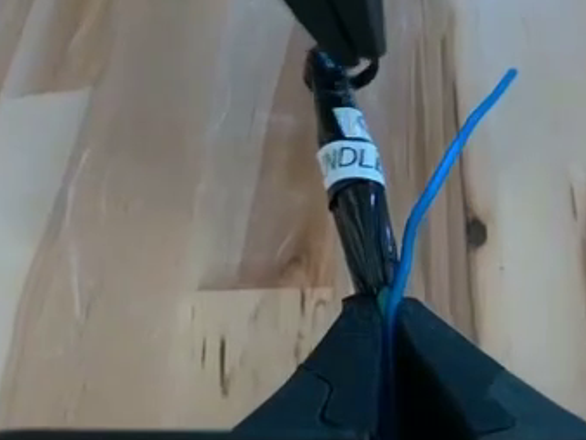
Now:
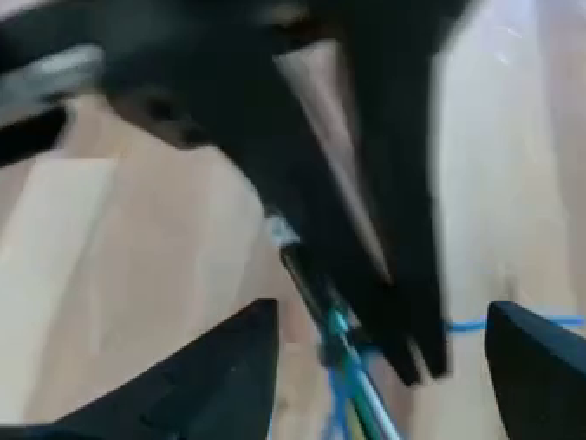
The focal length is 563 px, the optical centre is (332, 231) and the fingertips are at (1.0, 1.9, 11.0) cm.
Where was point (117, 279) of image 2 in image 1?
[100, 226]
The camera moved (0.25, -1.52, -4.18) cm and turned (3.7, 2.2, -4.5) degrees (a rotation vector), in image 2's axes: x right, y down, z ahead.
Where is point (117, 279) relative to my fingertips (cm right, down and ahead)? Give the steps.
Match in image 1: (100, 226)
Lens distortion: small
Corrected for the turn = (100, 226) rotated by (-3.7, -2.2, 4.5) degrees = (74, 243)
Shift in x = 74 - 117 = -43 px
Pixels from centre = 74 - 332 = -258 px
Depth = (focal length * move right - pixels from centre * move ahead) / shift = (563 * 0.25 - (-258) * (-4.18)) / (-43) = (140.75 - 1078.44) / (-43) = -937.69 / (-43) = 21.8 cm
Right of the camera = (x - centre x) * depth / focal length = (117 - 332) * 21.8 / 563 = -8.3 cm
Down from the camera = (y - centre y) * depth / focal length = (279 - 231) * 21.8 / 563 = 1.9 cm
From the fingertips = (right, down, depth) - fingertips = (-8.3, 1.9, 21.8) - (1.0, 1.9, 11.0) = (-9.3, 0.0, 10.8) cm
Between the fingers? no
